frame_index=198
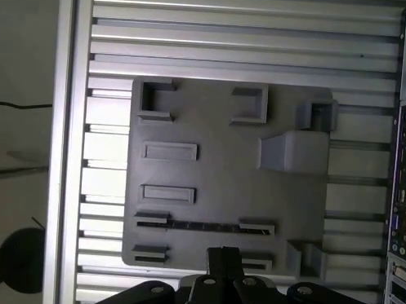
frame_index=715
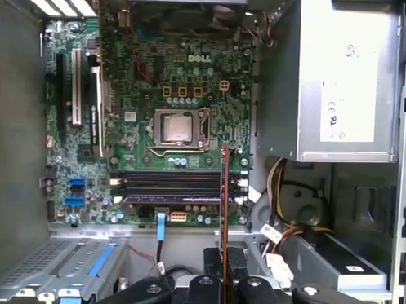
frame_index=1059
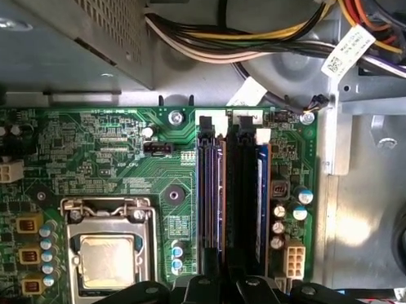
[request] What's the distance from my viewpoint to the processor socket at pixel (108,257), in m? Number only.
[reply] 0.180
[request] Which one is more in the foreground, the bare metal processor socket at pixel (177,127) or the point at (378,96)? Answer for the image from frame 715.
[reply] point at (378,96)
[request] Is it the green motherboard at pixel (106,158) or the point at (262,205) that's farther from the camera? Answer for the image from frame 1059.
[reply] green motherboard at pixel (106,158)
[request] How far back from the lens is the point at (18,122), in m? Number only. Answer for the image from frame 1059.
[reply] 0.174
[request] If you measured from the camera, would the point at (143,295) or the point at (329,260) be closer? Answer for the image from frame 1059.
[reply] point at (143,295)
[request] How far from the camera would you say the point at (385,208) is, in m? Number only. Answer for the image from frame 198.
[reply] 0.356
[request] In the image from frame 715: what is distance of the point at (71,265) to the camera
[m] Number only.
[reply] 0.312
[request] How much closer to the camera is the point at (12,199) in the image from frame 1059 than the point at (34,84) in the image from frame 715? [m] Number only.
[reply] 0.180
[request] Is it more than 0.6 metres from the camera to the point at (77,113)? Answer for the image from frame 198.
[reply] no
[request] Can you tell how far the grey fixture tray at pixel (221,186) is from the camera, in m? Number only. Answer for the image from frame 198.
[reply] 0.347
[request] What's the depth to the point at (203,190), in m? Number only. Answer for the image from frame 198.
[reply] 0.347
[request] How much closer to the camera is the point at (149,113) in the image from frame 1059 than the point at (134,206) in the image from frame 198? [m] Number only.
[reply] 0.168
